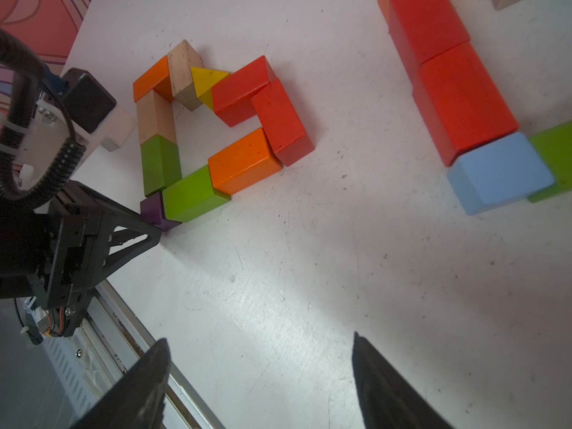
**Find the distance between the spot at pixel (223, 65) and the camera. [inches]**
10.9 in

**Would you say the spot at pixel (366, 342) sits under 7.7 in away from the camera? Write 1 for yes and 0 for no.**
1

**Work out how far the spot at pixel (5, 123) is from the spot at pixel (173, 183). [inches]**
5.5 in

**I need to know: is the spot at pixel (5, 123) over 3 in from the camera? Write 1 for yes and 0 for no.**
1

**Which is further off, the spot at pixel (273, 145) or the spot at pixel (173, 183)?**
the spot at pixel (173, 183)

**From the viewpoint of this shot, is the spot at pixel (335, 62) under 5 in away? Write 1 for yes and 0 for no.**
0

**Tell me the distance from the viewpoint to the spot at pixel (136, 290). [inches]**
10.3 in

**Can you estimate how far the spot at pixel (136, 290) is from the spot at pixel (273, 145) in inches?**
8.7 in

